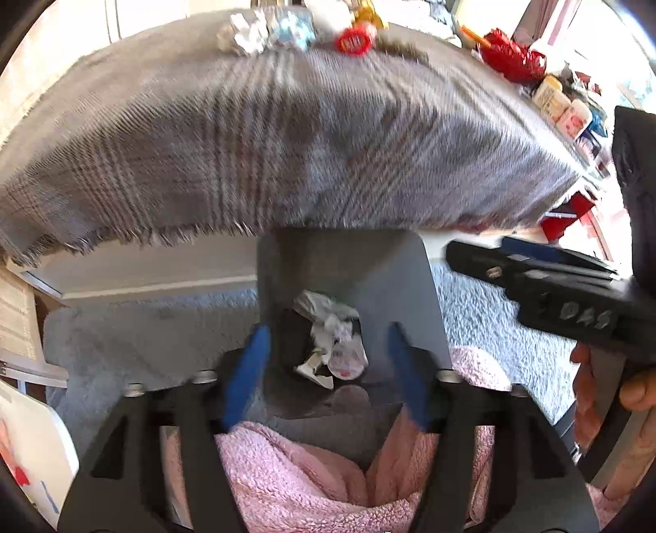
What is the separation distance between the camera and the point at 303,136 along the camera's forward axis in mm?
161

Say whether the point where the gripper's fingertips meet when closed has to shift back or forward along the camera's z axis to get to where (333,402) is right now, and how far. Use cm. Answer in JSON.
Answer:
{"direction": "forward", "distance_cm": 6.8}

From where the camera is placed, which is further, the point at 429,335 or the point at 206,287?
the point at 206,287

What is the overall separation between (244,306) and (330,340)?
271mm

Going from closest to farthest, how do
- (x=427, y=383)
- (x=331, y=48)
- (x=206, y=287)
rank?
(x=427, y=383) < (x=331, y=48) < (x=206, y=287)

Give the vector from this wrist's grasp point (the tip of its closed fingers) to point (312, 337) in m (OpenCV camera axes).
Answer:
(-0.014, 0.031, 0.090)

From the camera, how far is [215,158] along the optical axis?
6.29 inches

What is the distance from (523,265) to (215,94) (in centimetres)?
19.2

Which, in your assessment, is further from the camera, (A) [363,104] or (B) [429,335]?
(B) [429,335]

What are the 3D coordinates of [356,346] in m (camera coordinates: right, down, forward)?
(0.026, 0.075, 0.222)

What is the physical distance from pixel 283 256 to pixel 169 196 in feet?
0.413

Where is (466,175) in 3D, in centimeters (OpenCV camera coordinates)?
(14.7, -9.4, 22.9)

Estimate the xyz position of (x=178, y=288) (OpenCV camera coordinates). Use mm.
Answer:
(-274, 44, 401)

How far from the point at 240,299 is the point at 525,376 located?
0.749 m

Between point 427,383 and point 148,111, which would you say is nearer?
point 427,383

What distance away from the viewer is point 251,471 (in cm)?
22.5

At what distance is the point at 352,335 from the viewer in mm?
227

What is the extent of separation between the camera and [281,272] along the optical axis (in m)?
0.244

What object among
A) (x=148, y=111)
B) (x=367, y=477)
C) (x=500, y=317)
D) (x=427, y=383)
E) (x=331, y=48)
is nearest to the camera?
(x=427, y=383)

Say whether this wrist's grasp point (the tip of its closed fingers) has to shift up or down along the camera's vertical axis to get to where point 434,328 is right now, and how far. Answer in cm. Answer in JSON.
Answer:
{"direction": "down", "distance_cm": 3.4}

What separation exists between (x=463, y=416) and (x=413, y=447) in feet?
1.012

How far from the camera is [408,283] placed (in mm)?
264

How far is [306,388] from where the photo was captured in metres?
0.201

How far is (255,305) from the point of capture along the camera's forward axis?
0.448m

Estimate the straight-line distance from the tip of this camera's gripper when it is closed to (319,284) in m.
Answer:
0.116

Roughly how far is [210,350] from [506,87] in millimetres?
760

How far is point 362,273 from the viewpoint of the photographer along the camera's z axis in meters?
0.259
